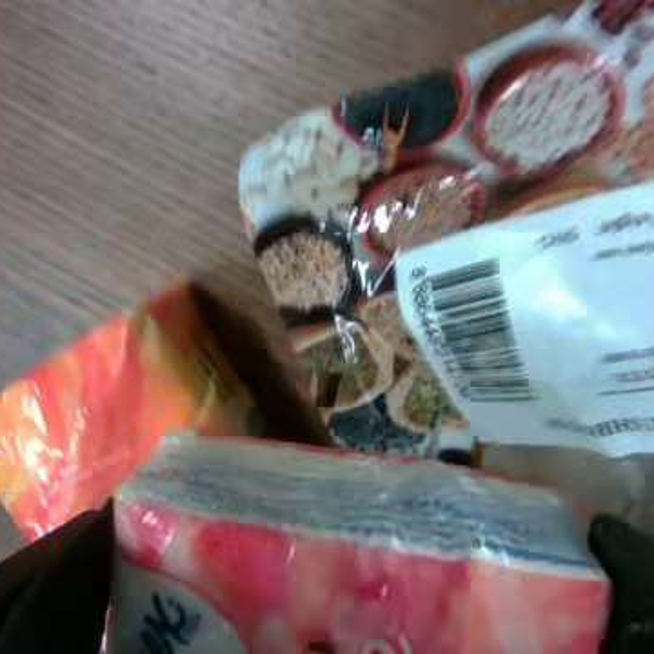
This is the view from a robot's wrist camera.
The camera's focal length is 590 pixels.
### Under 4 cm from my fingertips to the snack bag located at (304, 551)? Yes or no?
yes

